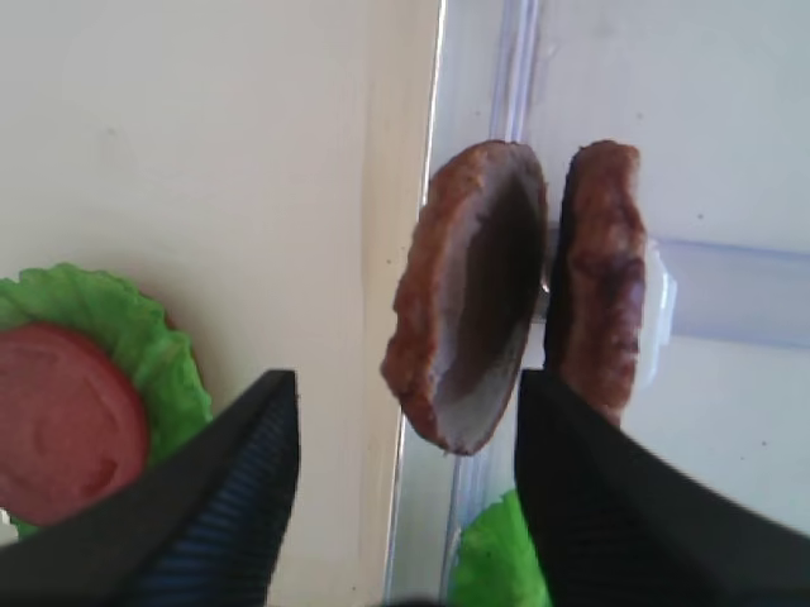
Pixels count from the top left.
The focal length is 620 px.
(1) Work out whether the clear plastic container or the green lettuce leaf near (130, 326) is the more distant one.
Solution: The green lettuce leaf
